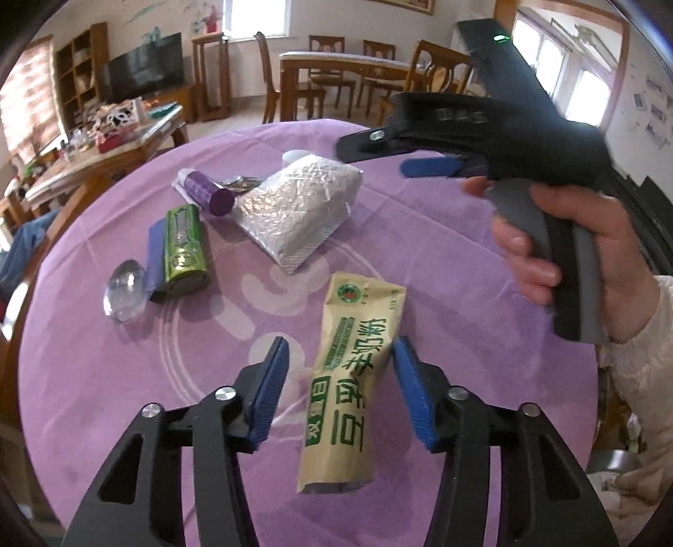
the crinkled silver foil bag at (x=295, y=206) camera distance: 189 mm.
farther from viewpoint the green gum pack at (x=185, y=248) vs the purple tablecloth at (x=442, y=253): The purple tablecloth.
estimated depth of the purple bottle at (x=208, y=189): 189 mm.
